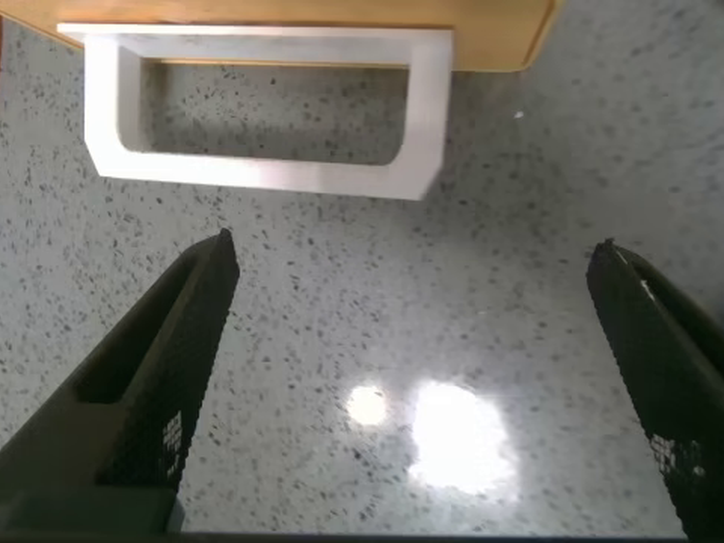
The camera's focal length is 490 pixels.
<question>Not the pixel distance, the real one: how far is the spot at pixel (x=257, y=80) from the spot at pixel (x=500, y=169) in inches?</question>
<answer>Straight line: 4.7 inches.</answer>
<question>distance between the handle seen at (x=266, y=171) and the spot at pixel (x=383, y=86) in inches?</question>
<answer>Roughly 2.8 inches in a straight line.</answer>
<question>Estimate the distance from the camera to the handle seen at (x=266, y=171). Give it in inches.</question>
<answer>Approximately 7.4 inches.</answer>
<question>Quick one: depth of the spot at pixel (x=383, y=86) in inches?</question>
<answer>About 8.6 inches.</answer>
